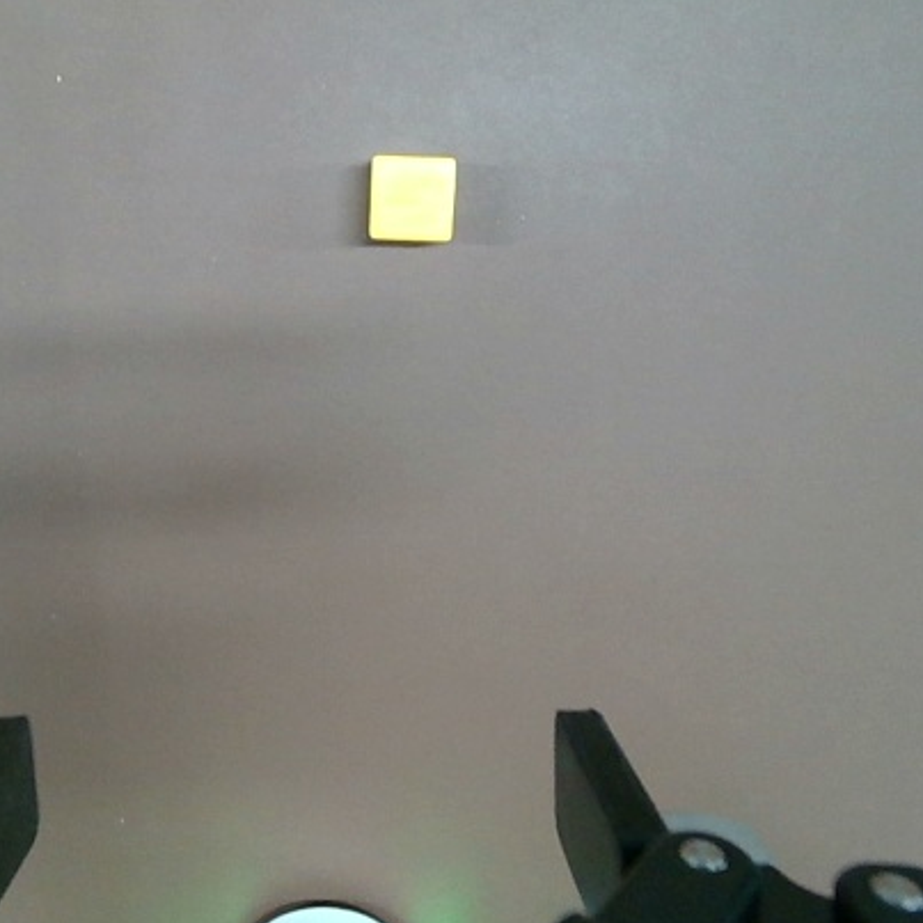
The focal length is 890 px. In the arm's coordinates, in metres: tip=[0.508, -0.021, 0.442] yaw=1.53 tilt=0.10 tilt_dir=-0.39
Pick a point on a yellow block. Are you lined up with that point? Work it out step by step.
Yellow block: pixel (411, 188)
Where the gripper would land: (354, 350)
Error right in the image ≈ 0.037 m
Error up in the image ≈ 0.106 m
Image right, in the arm's axes = (cos(yaw), sin(yaw)) = (cos(1.53), sin(1.53)) = (0.041, 0.999)
Image up, in the arm's axes = (-sin(yaw), cos(yaw)) = (-0.999, 0.041)
Move = error right · image right + error up · image up = 0.037 · (0.041, 0.999) + 0.106 · (-0.999, 0.041) = (-0.104, 0.041) m
New position = tip + move = (0.508, -0.021) + (-0.104, 0.041) = (0.404, 0.020) m
Length of the move = √((-0.104)² + 0.041²) = 0.112 m
Lined up (within 0.02 m)? 0.112 ≥ 0.02, so no
